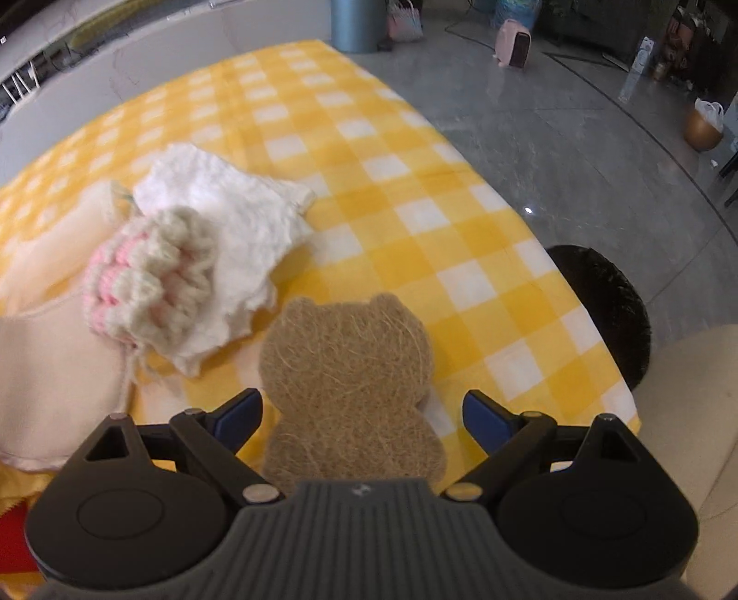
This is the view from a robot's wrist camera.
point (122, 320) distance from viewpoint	0.139 metres
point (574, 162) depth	0.901 metres
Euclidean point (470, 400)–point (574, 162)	1.139 metres
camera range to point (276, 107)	0.281 metres
